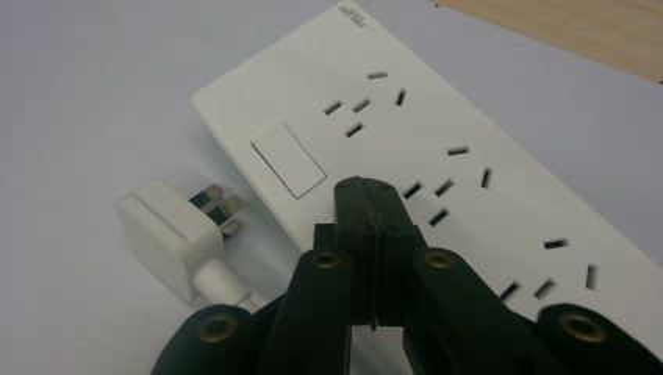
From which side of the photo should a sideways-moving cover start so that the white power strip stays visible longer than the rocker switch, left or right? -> left
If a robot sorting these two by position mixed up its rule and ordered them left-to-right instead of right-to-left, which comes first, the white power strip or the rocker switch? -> the rocker switch
